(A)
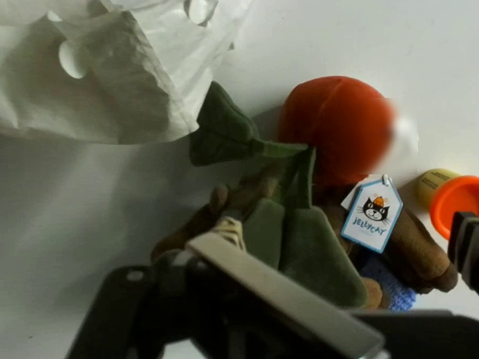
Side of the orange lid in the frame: right.
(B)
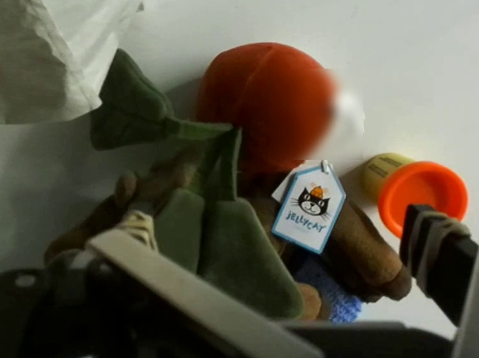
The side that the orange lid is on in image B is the right.
